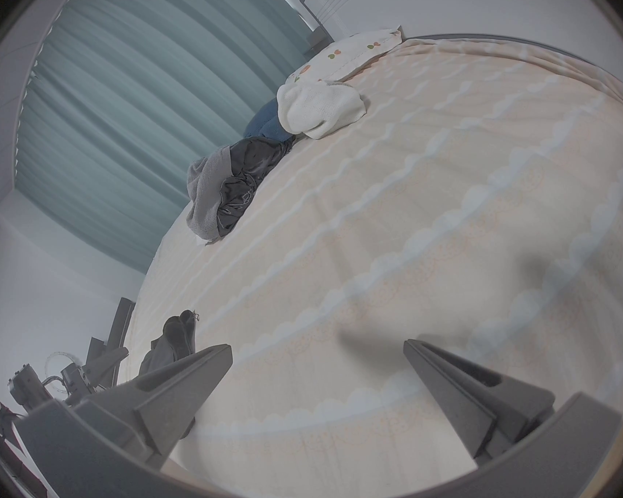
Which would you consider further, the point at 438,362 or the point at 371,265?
the point at 371,265

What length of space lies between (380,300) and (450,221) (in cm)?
7.7

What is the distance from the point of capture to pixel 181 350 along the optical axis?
9.48 inches

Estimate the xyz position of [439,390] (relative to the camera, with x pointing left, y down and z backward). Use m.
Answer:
(-0.052, 0.057, -0.056)

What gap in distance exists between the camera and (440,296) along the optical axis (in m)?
0.101

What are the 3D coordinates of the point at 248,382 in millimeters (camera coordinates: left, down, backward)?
(64, 134, -161)

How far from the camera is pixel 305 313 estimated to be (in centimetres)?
16.1

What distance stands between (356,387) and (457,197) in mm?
156

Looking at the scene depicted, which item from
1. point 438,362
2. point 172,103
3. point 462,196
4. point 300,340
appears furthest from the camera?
point 172,103

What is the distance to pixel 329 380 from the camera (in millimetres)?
118

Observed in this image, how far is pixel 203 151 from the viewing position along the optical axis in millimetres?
1324

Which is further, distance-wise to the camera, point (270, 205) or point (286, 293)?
point (270, 205)

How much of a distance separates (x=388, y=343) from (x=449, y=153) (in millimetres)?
169

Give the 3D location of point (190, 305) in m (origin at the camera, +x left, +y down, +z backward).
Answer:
(0.249, 0.115, -0.338)

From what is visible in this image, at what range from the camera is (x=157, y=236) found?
179.6 centimetres

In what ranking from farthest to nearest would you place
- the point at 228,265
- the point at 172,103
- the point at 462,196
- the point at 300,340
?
1. the point at 172,103
2. the point at 228,265
3. the point at 300,340
4. the point at 462,196

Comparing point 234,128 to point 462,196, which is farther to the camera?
point 234,128

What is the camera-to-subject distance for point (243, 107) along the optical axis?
115.8 cm

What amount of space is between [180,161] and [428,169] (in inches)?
72.10

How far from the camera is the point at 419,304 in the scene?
107mm

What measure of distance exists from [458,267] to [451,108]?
20.6 centimetres

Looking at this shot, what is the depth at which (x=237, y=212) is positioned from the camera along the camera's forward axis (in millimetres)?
371

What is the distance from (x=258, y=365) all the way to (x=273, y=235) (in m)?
0.163
